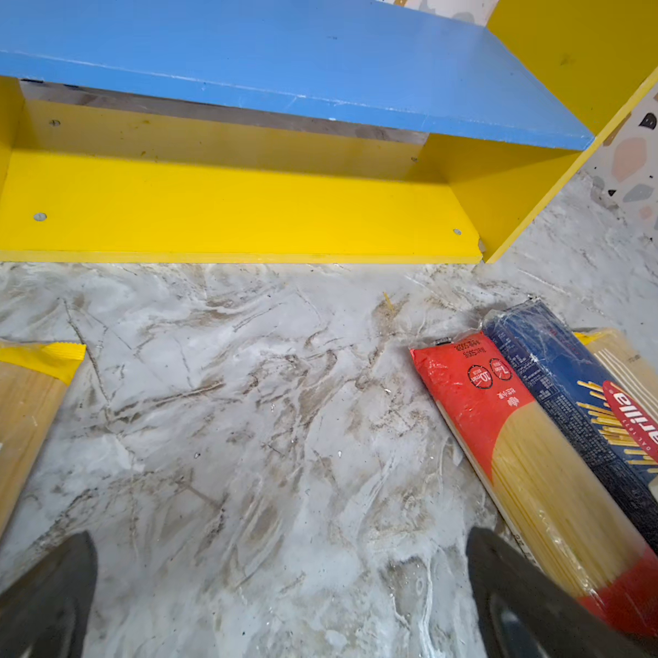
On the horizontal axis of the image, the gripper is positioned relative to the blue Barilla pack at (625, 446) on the left.
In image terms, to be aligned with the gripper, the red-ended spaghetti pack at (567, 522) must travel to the left.
